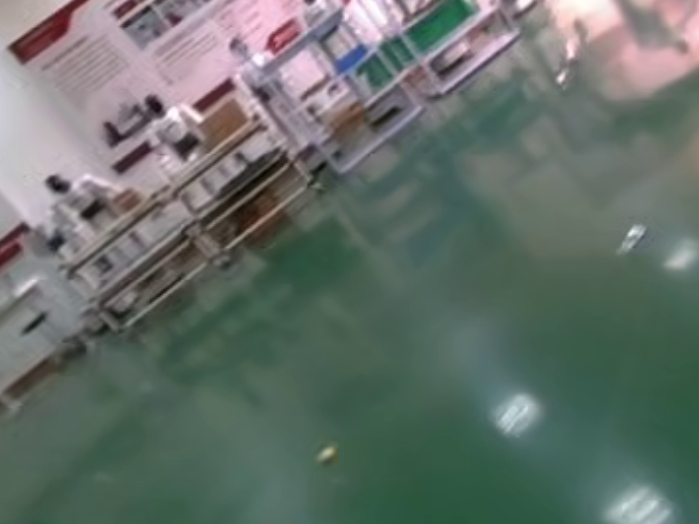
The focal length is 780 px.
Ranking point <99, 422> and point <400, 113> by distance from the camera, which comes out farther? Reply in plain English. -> Point <400, 113>.
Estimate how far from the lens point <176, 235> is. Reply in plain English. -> It's roughly 6.27 m from the lens.
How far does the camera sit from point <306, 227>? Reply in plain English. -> Roughly 5.61 m from the viewpoint.
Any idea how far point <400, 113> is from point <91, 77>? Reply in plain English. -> ~2.51 m
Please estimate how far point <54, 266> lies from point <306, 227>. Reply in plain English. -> Estimated: 2.26 m.
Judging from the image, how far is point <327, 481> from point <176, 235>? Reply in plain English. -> Just about 4.00 m.
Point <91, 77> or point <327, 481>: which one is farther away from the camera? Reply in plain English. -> Point <91, 77> lies farther out.
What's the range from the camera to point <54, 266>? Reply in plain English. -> 6.49 m from the camera.
